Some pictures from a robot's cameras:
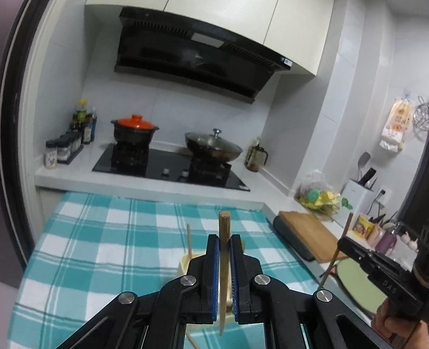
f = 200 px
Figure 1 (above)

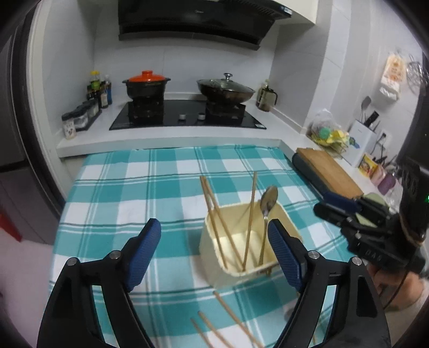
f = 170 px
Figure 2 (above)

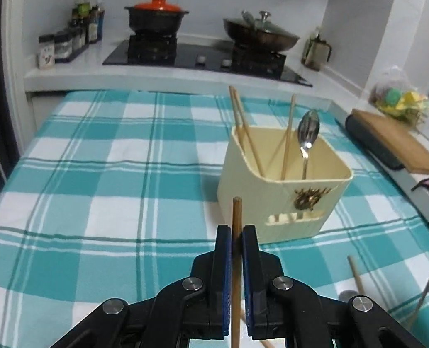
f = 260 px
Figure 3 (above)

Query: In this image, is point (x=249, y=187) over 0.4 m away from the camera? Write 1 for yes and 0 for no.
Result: 0
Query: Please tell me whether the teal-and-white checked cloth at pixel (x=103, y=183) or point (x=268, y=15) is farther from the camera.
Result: point (x=268, y=15)
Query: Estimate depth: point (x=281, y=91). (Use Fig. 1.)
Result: 1.261 m
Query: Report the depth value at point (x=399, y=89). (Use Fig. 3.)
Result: 0.772 m
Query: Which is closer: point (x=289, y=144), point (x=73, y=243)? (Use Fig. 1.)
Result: point (x=73, y=243)
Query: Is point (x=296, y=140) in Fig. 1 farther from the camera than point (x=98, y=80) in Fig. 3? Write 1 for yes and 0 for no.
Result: 1
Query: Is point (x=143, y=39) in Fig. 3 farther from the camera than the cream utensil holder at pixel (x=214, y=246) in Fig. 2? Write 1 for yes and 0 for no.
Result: 1
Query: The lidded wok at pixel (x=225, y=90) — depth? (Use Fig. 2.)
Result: 0.695 m
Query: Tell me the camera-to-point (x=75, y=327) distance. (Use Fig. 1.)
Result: 0.231 m
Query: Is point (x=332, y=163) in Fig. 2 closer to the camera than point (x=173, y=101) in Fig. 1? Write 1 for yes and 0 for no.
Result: 1
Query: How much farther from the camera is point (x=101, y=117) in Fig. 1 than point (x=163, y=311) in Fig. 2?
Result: 0.836 m
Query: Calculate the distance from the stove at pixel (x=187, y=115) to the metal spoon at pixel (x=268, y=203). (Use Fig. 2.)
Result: 0.623 m
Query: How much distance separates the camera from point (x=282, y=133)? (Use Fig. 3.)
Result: 0.391 m
